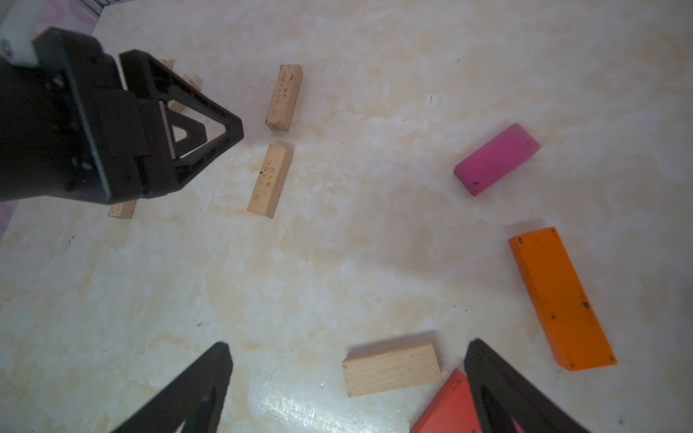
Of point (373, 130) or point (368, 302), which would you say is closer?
point (368, 302)

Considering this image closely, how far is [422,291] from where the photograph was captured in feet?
0.690

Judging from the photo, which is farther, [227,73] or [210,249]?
[227,73]

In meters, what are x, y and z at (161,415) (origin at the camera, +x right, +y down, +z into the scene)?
(-0.047, 0.048, 0.063)

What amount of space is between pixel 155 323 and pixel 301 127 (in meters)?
0.270

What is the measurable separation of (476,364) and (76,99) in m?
0.177

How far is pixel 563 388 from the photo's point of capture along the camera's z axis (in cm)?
17.2

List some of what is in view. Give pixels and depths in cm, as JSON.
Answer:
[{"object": "short plain block", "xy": [391, 368], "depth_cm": 19.3}, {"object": "red block", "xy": [447, 408], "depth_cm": 17.7}]

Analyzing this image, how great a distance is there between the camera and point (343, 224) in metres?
0.245

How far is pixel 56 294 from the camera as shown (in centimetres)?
33.2

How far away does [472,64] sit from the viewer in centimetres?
24.7

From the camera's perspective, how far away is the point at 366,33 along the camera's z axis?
0.292 metres

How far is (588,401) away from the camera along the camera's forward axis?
0.167 meters

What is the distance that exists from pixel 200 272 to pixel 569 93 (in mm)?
403

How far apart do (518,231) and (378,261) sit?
0.119m

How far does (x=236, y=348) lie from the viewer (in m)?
0.245

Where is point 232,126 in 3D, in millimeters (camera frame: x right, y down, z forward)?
(-87, -66, 191)
